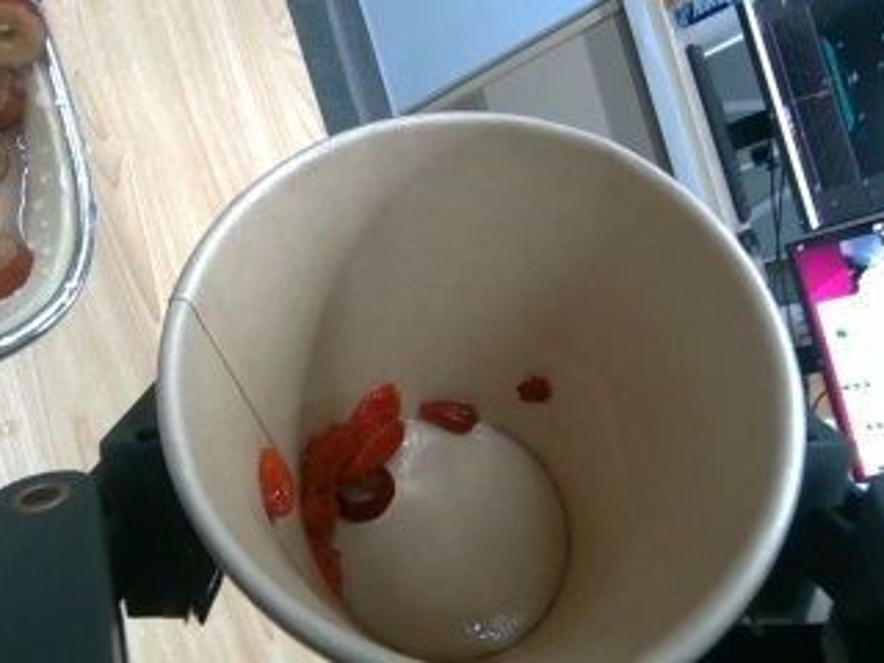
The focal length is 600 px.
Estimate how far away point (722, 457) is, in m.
0.075
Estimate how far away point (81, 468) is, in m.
0.257
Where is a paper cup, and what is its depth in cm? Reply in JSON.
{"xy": [473, 374], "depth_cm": 13.7}
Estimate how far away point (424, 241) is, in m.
0.104
